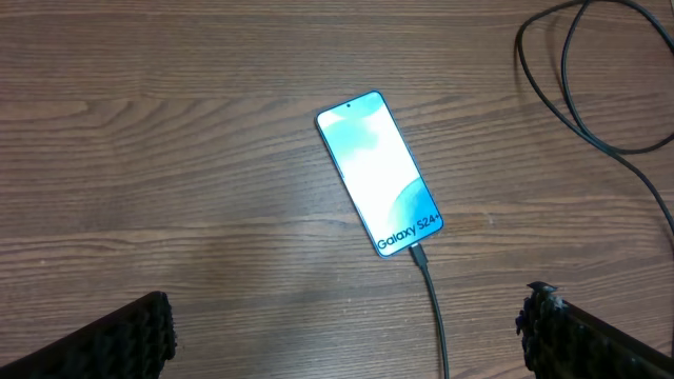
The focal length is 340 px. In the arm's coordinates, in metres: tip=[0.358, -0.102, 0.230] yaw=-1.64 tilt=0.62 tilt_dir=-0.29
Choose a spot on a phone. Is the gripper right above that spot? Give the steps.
Phone: pixel (371, 153)
Where the gripper would land: (296, 262)
Gap right in the image ≈ 0.071 m
Gap up in the image ≈ 0.107 m
Image right, in the arm's axes = (cos(yaw), sin(yaw)) = (cos(-1.64), sin(-1.64)) = (-0.069, -0.998)
Image up, in the arm's axes = (-sin(yaw), cos(yaw)) = (0.998, -0.069)
Move = gap right × image right + gap up × image up = 0.071 × (-0.069, -0.998) + 0.107 × (0.998, -0.069) = (0.102, -0.078) m
Target = tip + move = (0.358, -0.102) + (0.102, -0.078) = (0.460, -0.180) m
Length of the move = √(0.102² + (-0.078)²) = 0.128 m
Lined up (within 0.02 m)? 0.128 ≥ 0.02, so no
